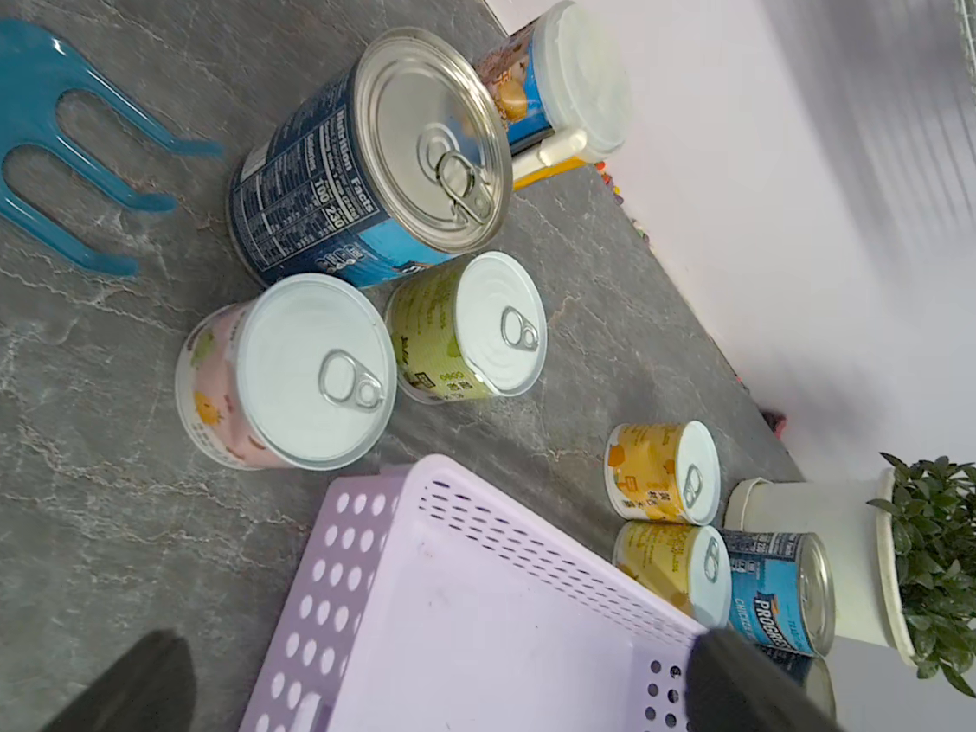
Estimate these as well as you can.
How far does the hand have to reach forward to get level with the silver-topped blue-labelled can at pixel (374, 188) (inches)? Close to 5.7 inches.
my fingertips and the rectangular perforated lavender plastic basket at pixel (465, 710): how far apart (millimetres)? It measures 284 millimetres.
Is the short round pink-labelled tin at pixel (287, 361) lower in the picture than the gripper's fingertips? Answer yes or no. No.
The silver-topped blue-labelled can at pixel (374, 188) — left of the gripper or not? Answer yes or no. Yes
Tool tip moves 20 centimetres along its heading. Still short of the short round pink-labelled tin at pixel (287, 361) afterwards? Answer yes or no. No
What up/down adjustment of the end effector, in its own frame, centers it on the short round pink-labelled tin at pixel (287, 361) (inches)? You'd move 0.9 inches down.
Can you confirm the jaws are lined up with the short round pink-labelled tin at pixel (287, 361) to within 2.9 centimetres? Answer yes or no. No
